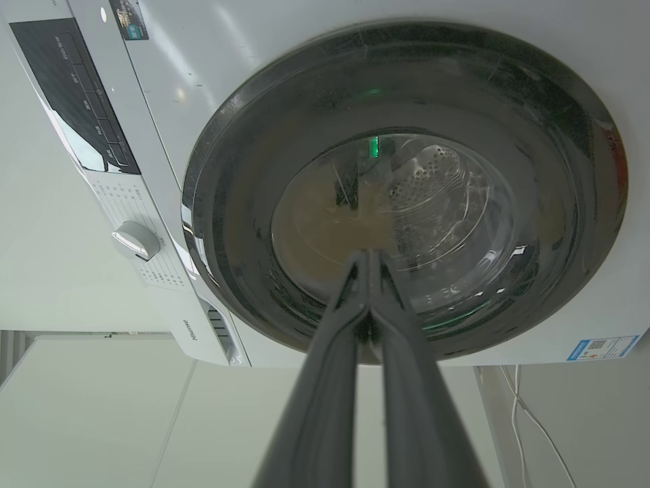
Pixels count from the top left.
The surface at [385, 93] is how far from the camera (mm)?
around 287 millimeters
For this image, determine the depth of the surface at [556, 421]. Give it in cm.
around 85.9 centimeters
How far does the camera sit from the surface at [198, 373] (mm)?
around 1260 millimeters
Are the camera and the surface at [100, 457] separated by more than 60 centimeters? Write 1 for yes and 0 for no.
1
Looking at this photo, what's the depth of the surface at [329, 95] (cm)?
around 29.0 centimeters
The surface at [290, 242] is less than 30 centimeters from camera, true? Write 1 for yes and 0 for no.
0
